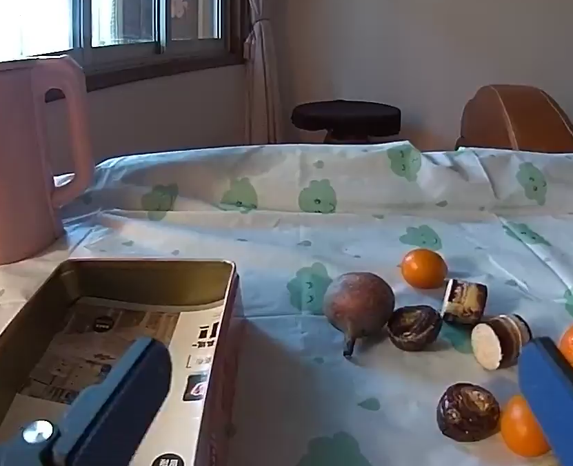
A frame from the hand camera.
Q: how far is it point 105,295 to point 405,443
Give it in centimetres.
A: About 25 centimetres.
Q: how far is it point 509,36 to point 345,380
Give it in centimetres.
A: About 254 centimetres.
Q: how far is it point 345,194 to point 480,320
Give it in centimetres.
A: About 24 centimetres.
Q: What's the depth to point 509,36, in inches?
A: About 81 inches.
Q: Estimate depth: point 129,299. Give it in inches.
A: About 13 inches.
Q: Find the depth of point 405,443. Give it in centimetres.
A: About 20 centimetres.
